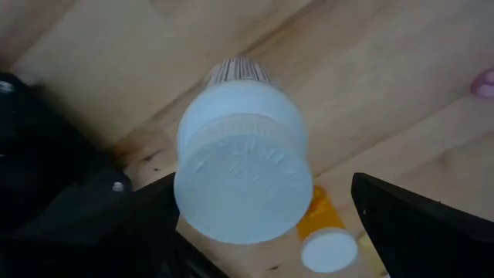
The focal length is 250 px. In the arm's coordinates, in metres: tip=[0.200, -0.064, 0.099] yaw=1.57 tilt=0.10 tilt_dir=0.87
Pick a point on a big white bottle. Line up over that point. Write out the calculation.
Big white bottle: pixel (243, 173)
Going straight down, the gripper lands at: (271, 185)
Error right in the image ≈ -0.013 m
Error up in the image ≈ 0.018 m
Image right, in the arm's axes = (cos(yaw), sin(yaw)) = (cos(1.57), sin(1.57)) = (0.001, 1.000)
Image up, in the arm's axes = (-sin(yaw), cos(yaw)) = (-1.000, 0.001)
Move = error right × image right + error up × image up = -0.013 × (0.001, 1.000) + 0.018 × (-1.000, 0.001) = (-0.018, -0.013) m
New position = tip + move = (0.200, -0.064) + (-0.018, -0.013) = (0.182, -0.077) m
Distance to move = √((-0.018)² + (-0.013)²) = 0.022 m
Lined up before moving (within 0.02 m)? 0.022 ≥ 0.02, so no
